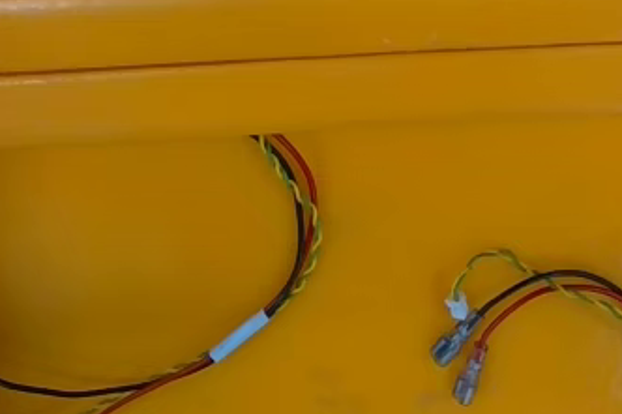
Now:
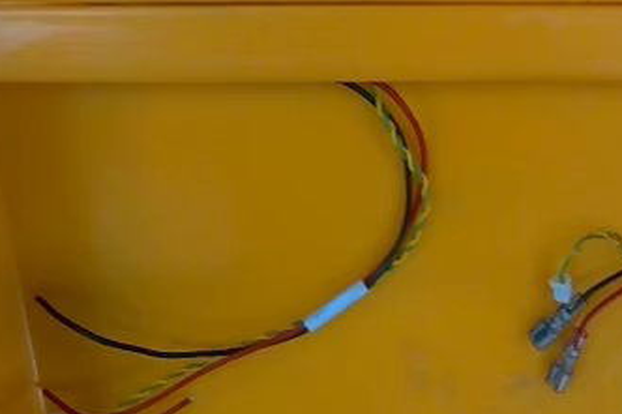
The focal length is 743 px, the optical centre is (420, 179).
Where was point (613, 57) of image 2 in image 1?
[448, 102]
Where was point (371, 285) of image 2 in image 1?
[272, 314]
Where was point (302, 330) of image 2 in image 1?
[209, 361]
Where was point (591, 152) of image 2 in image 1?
[474, 174]
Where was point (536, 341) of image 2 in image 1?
[438, 358]
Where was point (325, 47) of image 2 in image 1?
[167, 109]
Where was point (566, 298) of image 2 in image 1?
[463, 315]
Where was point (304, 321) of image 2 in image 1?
[210, 352]
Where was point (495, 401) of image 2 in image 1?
out of view
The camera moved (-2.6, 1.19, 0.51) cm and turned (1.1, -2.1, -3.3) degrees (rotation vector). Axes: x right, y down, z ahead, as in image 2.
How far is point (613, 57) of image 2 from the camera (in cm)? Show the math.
Match in image 1: (448, 102)
Lens distortion: small
With the camera's turn undone = (448, 102) rotated by (-1.1, 2.1, 3.3) degrees = (479, 119)
Parallax in x = 479 - 613 = -134 px
Pixels from centre = 479 - 420 = 59 px
Depth = (focal length × move right - pixels from centre × move ahead) / parallax = (743 × (-2.6) - 59 × 0.51) / (-134) = (-1931.8 - 30.09) / (-134) = -1961.89 / (-134) = 14.6 cm
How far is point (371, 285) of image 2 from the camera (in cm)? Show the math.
Match in image 1: (272, 314)
Lens distortion: small
With the camera's turn undone = (272, 314) rotated by (-1.1, 2.1, 3.3) degrees = (292, 320)
Parallax in x = 292 - 371 = -79 px
Pixels from centre = 292 - 420 = -128 px
Depth = (focal length × move right - pixels from centre × move ahead) / parallax = (743 × (-2.6) - (-128) × 0.51) / (-79) = (-1931.8 - (-65.28)) / (-79) = -1866.52 / (-79) = 23.6 cm
